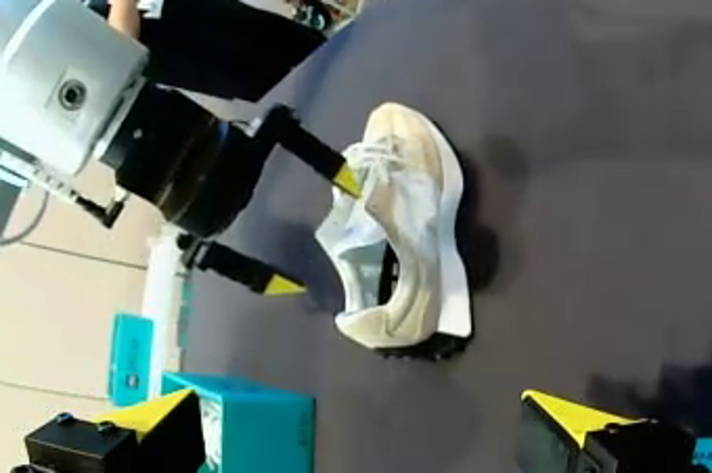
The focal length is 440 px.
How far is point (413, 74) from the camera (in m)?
0.567
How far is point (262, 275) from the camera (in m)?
0.345
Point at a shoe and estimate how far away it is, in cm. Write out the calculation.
Pixel: (403, 160)
Endpoints: (316, 230), (454, 222)
Size in the image = sqrt((454 - 316)^2 + (230 - 222)^2) = 138 px
Physical size: about 13.6 cm
Depth = focal length * physical size / size in the image = 440 * 13.6 / 138 = 43.4 cm
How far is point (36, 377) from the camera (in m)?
1.840
